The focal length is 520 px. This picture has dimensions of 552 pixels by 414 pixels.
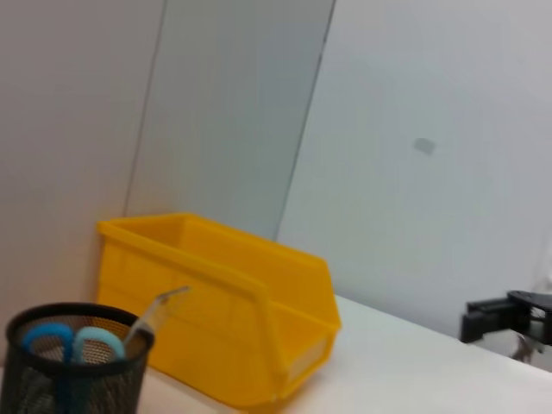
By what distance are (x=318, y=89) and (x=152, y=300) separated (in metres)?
0.506

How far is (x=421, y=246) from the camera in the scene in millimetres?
814

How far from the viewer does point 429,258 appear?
0.811 metres

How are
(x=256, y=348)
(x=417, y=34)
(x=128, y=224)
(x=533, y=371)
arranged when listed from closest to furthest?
(x=256, y=348) → (x=128, y=224) → (x=533, y=371) → (x=417, y=34)

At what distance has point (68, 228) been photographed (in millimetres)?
466

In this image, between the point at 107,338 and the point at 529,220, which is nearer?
the point at 107,338

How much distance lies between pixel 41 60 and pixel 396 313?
0.638 metres

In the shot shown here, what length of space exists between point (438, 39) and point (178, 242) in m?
0.494

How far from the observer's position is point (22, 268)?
434 mm

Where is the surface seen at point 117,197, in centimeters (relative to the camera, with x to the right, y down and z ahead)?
(-14.8, -1.2, 51.2)

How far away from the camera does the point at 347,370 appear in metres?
0.580

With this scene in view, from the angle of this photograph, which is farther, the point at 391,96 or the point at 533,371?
the point at 391,96

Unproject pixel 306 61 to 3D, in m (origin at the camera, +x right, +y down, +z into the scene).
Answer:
(0.056, -0.227, 0.808)

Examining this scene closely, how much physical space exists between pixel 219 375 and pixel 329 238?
45.0 centimetres

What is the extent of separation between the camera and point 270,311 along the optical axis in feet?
1.387

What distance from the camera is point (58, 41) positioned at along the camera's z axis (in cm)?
40.5

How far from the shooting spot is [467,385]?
2.021ft

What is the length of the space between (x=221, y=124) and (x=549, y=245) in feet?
1.610

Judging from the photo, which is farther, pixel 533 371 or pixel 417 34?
pixel 417 34

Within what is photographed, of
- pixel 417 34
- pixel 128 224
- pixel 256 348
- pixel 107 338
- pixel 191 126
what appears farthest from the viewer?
pixel 417 34

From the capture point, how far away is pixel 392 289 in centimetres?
83.6

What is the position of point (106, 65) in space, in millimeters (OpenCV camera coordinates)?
(-140, -123, 454)

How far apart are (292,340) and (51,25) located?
0.362 m
